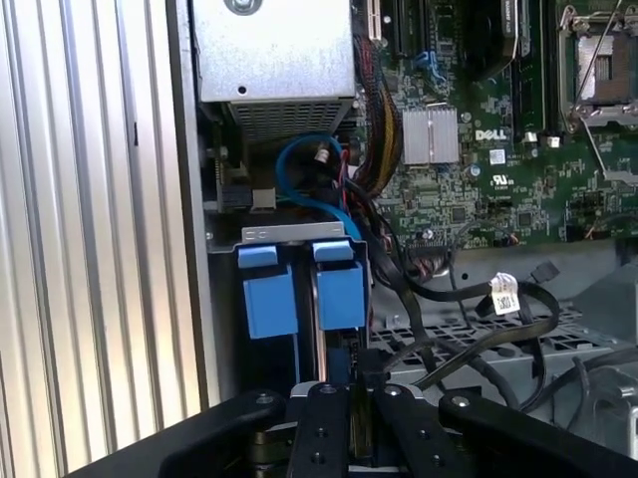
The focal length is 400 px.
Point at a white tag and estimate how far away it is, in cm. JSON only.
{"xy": [503, 284], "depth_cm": 22.1}
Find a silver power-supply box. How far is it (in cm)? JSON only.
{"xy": [275, 59], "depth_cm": 15.5}
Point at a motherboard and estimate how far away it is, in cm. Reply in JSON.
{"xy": [543, 166], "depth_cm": 32.3}
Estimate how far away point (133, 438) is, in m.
0.326
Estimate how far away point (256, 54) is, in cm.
15.4
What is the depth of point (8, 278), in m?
0.307
